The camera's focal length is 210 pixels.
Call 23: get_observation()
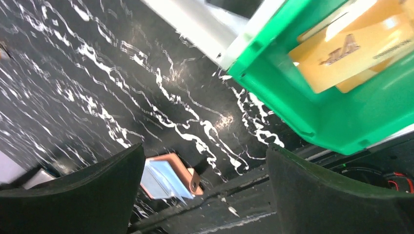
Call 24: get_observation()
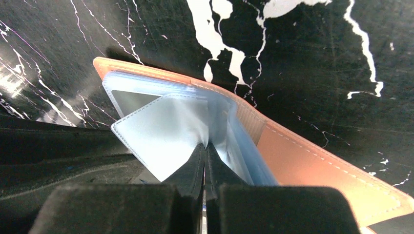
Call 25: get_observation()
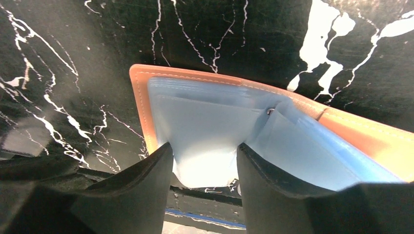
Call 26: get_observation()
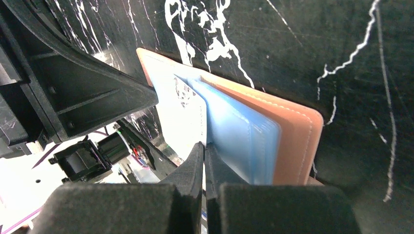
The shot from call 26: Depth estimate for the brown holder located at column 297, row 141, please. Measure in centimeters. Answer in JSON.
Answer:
{"estimate_cm": 9.7}
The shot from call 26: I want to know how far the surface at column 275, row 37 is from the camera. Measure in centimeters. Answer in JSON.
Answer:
{"estimate_cm": 8.2}
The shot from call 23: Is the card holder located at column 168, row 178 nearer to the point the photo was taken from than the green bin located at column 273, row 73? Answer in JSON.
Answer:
{"estimate": false}
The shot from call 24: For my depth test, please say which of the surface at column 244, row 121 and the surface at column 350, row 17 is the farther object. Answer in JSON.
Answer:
{"estimate": "surface at column 244, row 121"}
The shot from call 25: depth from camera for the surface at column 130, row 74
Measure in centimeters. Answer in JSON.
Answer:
{"estimate_cm": 11.2}
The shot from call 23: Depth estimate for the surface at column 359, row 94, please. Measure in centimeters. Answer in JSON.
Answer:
{"estimate_cm": 19.6}
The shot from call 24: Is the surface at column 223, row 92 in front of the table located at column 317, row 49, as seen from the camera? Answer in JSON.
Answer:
{"estimate": false}
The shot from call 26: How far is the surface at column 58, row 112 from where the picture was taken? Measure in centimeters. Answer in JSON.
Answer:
{"estimate_cm": 14.9}
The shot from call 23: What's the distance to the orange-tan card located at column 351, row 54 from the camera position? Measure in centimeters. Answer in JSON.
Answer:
{"estimate_cm": 18.9}
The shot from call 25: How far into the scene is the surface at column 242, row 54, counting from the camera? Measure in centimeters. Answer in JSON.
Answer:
{"estimate_cm": 9.9}
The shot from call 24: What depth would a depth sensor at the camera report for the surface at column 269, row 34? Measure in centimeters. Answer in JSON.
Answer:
{"estimate_cm": 7.4}
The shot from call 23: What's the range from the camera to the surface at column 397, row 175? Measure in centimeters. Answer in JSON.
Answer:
{"estimate_cm": 24.4}
